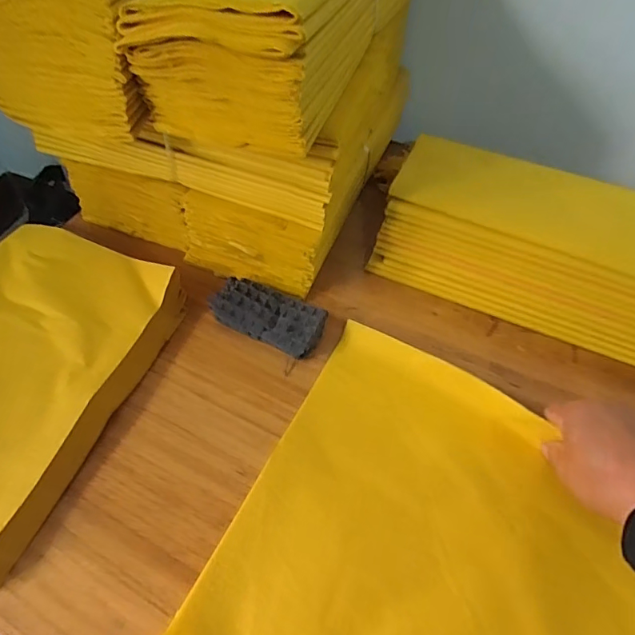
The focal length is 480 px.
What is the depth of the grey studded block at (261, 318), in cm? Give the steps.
Edges: (213, 294), (320, 338)
Actual span ≈ 11.3 cm
Apparent span = √((320 − 213)² + (338 − 294)²) = 116 px
Distance from the camera = focal length × actual span ÷ apparent span = 480 × 11.3 ÷ 116 = 46.8 cm
